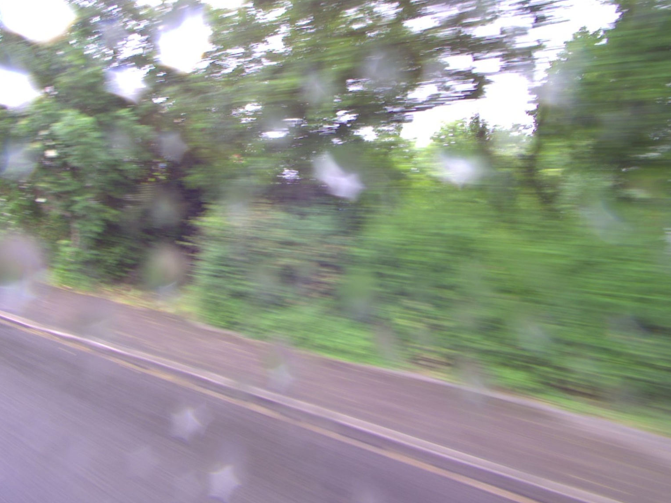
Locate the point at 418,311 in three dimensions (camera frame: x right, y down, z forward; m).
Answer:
(1.13, 0.80, 6.04)

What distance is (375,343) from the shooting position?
246 inches

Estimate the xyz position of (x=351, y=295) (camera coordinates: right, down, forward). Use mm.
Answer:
(235, 654, 6678)

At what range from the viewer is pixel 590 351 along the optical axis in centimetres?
509

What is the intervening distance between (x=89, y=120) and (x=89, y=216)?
2498mm

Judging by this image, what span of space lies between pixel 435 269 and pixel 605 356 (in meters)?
2.10

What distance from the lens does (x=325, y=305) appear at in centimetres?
662

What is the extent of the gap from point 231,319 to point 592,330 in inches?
207

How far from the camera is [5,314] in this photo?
680cm

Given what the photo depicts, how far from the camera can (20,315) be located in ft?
22.7

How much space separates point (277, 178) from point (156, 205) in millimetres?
7519

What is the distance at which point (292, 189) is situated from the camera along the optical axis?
30.4 feet

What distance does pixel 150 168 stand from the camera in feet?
44.5

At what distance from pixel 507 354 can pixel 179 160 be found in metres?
11.5

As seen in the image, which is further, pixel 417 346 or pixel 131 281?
pixel 131 281

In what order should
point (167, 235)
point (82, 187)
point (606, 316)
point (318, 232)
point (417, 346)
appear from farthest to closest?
point (167, 235)
point (82, 187)
point (318, 232)
point (417, 346)
point (606, 316)

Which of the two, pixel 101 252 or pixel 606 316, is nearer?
pixel 606 316

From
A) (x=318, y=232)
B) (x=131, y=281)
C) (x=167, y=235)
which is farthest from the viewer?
(x=167, y=235)

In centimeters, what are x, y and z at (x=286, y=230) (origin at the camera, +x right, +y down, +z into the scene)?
(-83, -35, 729)

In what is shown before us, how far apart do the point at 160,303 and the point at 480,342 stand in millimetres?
6548

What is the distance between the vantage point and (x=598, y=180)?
645cm

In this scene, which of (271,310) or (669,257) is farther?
(271,310)

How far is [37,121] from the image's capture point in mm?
9365
